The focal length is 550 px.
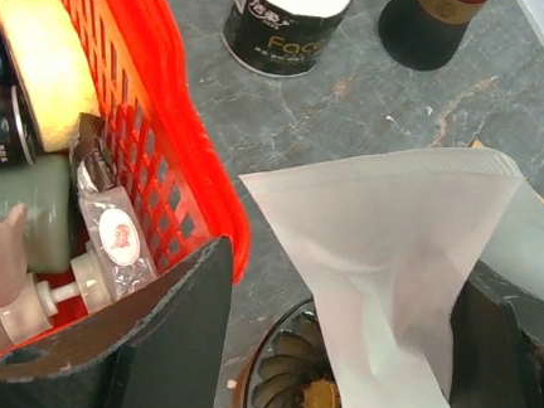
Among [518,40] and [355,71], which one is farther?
[518,40]

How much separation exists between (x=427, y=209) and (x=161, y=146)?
0.161 metres

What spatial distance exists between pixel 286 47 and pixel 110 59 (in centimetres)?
20.8

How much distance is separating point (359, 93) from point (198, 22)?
0.562ft

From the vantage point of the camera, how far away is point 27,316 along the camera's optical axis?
0.382m

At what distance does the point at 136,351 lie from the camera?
0.082m

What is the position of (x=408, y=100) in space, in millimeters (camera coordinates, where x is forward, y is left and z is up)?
(545, -141, 107)

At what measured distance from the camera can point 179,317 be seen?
10.1 cm

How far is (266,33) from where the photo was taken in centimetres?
45.7

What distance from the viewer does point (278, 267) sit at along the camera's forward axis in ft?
1.547

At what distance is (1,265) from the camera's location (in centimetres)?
32.5

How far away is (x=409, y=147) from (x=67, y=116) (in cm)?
31.2

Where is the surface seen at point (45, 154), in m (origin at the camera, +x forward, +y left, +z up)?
(0.401, 0.157, 0.035)

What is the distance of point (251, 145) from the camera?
500 mm

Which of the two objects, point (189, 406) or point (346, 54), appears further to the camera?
point (346, 54)

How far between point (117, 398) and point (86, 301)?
33.4 cm

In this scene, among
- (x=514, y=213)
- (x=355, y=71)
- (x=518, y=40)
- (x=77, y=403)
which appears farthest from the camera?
(x=518, y=40)

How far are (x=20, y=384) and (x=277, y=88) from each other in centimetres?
48.6

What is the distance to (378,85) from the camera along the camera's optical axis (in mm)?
544

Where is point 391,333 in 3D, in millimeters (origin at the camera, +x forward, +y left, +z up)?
(143, -32, -34)

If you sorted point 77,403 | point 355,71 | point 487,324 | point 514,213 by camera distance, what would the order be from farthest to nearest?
point 355,71, point 514,213, point 487,324, point 77,403

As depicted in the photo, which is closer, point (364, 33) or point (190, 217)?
point (190, 217)

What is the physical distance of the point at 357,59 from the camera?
1.801ft
